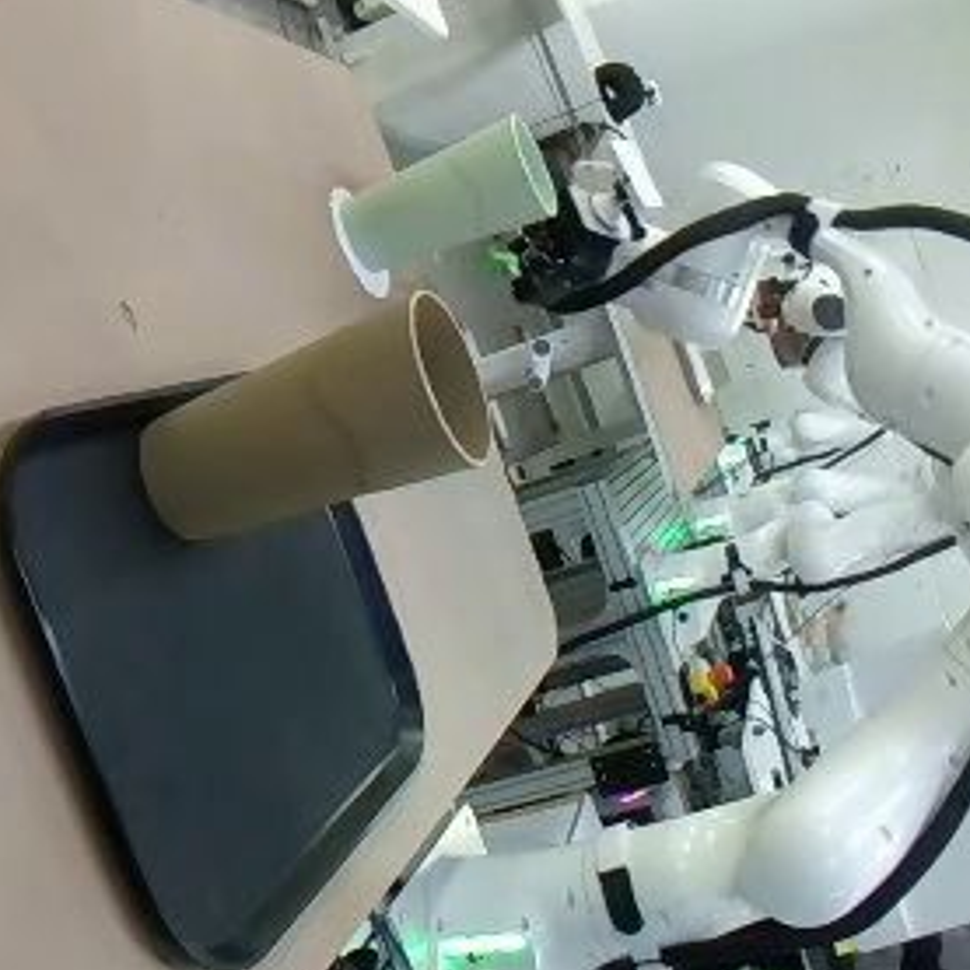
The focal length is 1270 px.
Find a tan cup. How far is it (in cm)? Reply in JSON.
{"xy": [376, 407], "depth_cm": 54.9}
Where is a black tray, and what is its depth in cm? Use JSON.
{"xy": [236, 681], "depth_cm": 64.1}
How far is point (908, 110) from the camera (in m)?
4.38
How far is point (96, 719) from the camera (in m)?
0.53
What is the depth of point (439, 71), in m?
4.10
